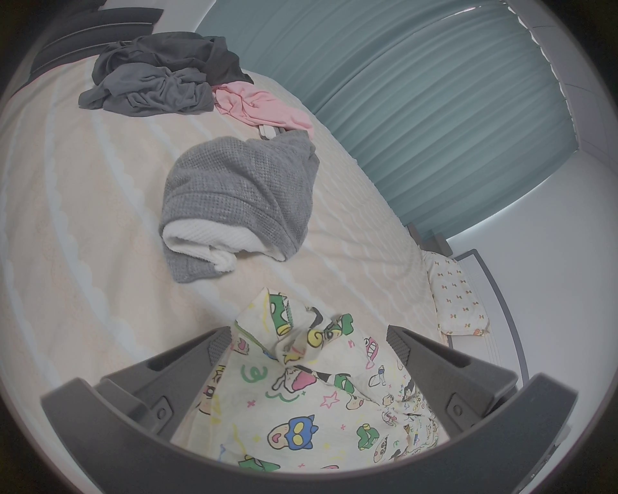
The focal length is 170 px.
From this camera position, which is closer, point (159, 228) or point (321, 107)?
point (159, 228)

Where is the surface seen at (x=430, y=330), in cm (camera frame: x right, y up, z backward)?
(51.4, -35.1, -55.6)

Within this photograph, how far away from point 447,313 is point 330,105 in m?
1.593

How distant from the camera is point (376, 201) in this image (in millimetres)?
813

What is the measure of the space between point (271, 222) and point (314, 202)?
0.673 feet

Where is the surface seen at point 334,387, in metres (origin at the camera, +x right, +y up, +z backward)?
(0.029, -0.155, -0.149)

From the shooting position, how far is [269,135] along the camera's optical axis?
1.034 feet

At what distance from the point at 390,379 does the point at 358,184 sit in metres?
0.699

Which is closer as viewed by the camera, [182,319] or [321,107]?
[182,319]

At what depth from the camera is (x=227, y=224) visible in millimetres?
125

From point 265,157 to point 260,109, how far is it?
287 mm

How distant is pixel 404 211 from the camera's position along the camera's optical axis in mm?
1408

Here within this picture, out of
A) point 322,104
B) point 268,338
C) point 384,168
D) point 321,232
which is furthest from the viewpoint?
point 384,168

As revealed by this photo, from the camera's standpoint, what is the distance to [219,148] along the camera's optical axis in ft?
0.397

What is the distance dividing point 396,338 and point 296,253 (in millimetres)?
174

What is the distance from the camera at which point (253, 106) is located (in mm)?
299

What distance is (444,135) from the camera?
0.898 m

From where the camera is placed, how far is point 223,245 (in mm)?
130

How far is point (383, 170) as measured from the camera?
1239 mm

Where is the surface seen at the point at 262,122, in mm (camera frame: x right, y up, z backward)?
(-103, 281, -314)

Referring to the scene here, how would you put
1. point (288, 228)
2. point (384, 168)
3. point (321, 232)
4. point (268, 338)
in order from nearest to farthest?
point (268, 338) → point (288, 228) → point (321, 232) → point (384, 168)

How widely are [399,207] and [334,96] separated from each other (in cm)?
108.1

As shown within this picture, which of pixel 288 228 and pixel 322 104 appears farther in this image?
pixel 322 104
